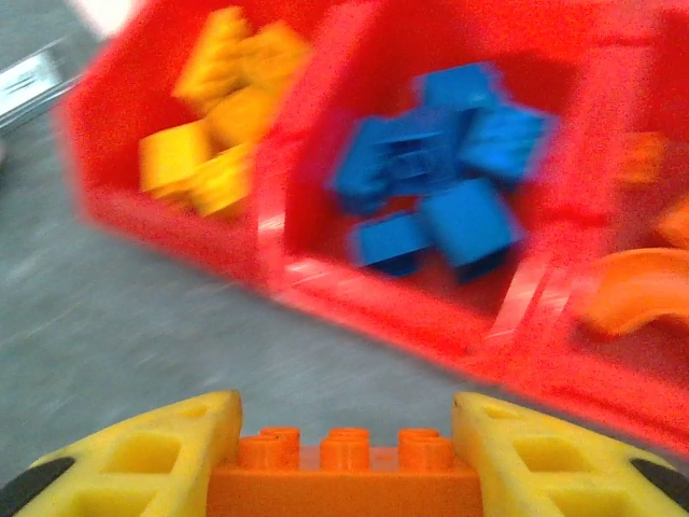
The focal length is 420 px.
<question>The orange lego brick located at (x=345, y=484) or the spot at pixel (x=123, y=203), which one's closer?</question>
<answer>the orange lego brick located at (x=345, y=484)</answer>
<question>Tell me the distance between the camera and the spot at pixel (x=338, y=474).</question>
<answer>~7.2 cm</answer>
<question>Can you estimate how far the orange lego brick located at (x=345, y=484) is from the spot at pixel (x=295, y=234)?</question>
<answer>~14.1 cm</answer>
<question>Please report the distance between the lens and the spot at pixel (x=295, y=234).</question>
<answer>~20.1 cm</answer>
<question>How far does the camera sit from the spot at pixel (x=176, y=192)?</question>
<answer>~24.0 cm</answer>
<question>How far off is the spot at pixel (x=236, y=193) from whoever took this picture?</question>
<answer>~21.8 cm</answer>
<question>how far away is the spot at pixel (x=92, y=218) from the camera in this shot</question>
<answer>~23.6 cm</answer>
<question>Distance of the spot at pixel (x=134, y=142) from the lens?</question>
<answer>~24.6 cm</answer>
